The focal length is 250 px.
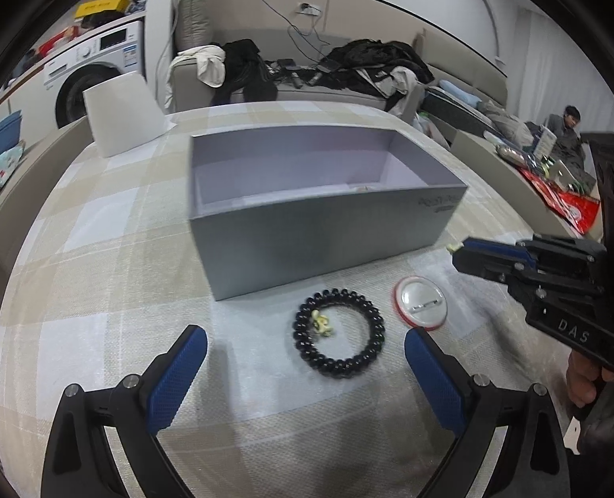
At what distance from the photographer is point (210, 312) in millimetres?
131

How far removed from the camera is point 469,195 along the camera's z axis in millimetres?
280

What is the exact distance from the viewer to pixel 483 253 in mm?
124

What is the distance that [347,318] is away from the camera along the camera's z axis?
0.139 m

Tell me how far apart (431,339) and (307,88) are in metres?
1.255

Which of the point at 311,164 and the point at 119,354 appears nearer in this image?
the point at 119,354

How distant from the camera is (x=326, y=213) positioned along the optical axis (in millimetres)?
117

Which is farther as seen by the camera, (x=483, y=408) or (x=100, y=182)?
(x=100, y=182)

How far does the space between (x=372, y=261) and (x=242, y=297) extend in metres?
0.092

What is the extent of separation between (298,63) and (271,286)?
1.555 metres

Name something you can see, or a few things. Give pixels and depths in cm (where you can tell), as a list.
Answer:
- round red-rimmed pin badge [421, 304]: 14.8 cm
- black bead bracelet [340, 334]
- yellow flower charm [322, 322]: 13.2 cm

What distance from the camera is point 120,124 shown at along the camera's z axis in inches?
9.37

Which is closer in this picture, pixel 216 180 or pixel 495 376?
pixel 495 376

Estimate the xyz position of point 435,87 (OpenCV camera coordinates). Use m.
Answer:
(1.132, -1.452, 1.587)

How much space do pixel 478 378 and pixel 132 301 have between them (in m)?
0.185

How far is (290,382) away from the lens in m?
0.110

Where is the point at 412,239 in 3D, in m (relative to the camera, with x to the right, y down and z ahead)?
(0.078, -0.008, 0.170)

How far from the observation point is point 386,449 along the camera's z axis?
87mm
